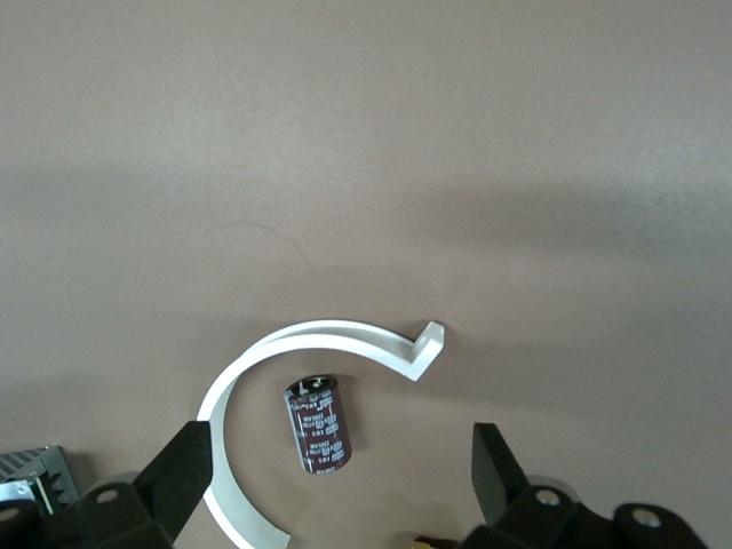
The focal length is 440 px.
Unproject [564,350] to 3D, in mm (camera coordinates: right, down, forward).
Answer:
(106, 39, 239)

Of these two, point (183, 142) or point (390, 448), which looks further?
point (390, 448)

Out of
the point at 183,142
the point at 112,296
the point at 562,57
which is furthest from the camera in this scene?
the point at 112,296

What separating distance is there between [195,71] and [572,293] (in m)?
0.230

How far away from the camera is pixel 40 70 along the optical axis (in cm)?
23.9

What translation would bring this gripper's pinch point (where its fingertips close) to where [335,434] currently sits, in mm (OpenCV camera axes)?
(-8, 22, 77)

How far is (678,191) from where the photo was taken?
216 mm

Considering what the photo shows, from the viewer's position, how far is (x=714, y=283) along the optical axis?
0.223 meters

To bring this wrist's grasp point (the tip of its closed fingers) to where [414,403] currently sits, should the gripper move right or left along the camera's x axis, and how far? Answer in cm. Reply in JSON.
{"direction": "right", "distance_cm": 3.6}

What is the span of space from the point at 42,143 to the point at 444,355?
256mm

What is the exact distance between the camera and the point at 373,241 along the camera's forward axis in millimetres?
239

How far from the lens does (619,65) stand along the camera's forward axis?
0.679 feet

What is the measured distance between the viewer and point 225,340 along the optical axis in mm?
262

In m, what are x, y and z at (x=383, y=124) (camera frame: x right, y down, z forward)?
(0.007, -0.079, 0.225)

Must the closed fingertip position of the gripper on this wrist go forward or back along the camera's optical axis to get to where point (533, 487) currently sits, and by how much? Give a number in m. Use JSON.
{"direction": "back", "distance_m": 0.054}

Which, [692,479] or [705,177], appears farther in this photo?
[692,479]

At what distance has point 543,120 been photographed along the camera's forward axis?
216mm

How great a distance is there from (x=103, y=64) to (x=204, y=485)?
0.728 ft

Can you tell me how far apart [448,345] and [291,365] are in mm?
92

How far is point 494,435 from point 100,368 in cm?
25.0

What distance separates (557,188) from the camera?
0.222 m

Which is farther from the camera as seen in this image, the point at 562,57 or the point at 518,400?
the point at 518,400

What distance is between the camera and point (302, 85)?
0.226 metres

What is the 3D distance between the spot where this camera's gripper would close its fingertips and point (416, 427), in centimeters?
10.5

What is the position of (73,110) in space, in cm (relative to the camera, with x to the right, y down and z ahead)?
(-16.3, -9.3, 24.2)

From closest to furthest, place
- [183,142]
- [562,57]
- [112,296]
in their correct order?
[562,57] < [183,142] < [112,296]

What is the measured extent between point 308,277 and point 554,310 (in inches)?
5.28
